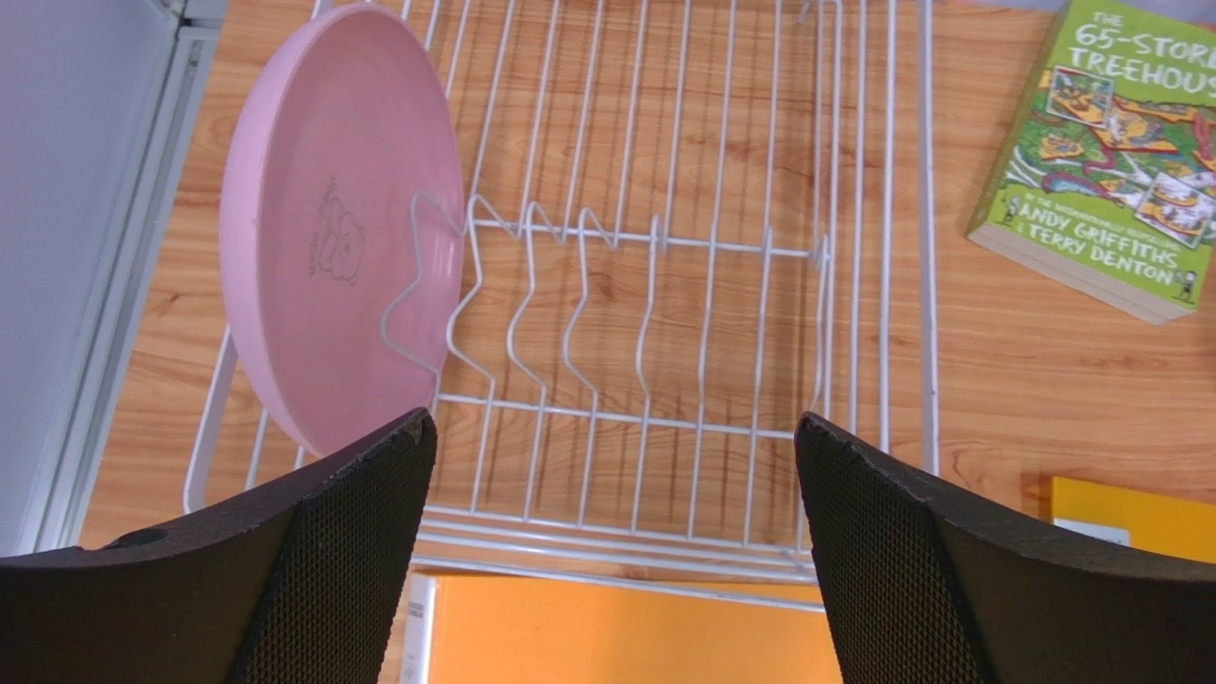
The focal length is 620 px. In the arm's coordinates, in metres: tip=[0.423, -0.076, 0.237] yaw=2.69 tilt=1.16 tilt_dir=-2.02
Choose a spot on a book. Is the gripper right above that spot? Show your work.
Book: at (1095, 210)
Spot straight below the gripper: (612, 486)
Gap right in the image ~ 0.299 m
Gap up in the image ~ 0.169 m
Image right, in the arm's axes = (cos(yaw), sin(yaw)) = (cos(2.69), sin(2.69)) = (-0.900, 0.436)
Image up, in the arm's axes = (-sin(yaw), cos(yaw)) = (-0.436, -0.900)
Move = gap right * image right + gap up * image up = 0.299 * (-0.900, 0.436) + 0.169 * (-0.436, -0.900) = (-0.343, -0.022) m
Goal = tip + move = (0.423, -0.076) + (-0.343, -0.022) = (0.080, -0.098) m
Length of the move = sqrt((-0.343)**2 + (-0.022)**2) = 0.344 m
Lined up (within 0.02 m)? 0.344 >= 0.02, so no
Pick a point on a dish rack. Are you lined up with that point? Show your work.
Dish rack: at (698, 302)
Spot straight below the gripper: (612, 486)
Gap right in the image ~ 0.052 m
Gap up in the image ~ 0.114 m
Image right, in the arm's axes = (cos(yaw), sin(yaw)) = (cos(2.69), sin(2.69)) = (-0.900, 0.436)
Image up, in the arm's axes = (-sin(yaw), cos(yaw)) = (-0.436, -0.900)
Move = gap right * image right + gap up * image up = 0.052 * (-0.900, 0.436) + 0.114 * (-0.436, -0.900) = (-0.097, -0.080) m
Goal = tip + move = (0.423, -0.076) + (-0.097, -0.080) = (0.326, -0.156) m
Length of the move = sqrt((-0.097)**2 + (-0.080)**2) = 0.126 m
Lined up (within 0.02 m)? 0.126 >= 0.02, so no
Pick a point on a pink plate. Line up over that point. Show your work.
Pink plate: at (344, 150)
Spot straight below the gripper: (612, 486)
Gap right in the image ~ -0.120 m
Gap up in the image ~ 0.132 m
Image right, in the arm's axes = (cos(yaw), sin(yaw)) = (cos(2.69), sin(2.69)) = (-0.900, 0.436)
Image up, in the arm's axes = (-sin(yaw), cos(yaw)) = (-0.436, -0.900)
Move = gap right * image right + gap up * image up = -0.120 * (-0.900, 0.436) + 0.132 * (-0.436, -0.900) = (0.050, -0.171) m
Goal = tip + move = (0.423, -0.076) + (0.050, -0.171) = (0.473, -0.247) m
Length of the move = sqrt(0.050**2 + (-0.171)**2) = 0.178 m
Lined up already (within 0.02 m)? 0.178 >= 0.02, so no
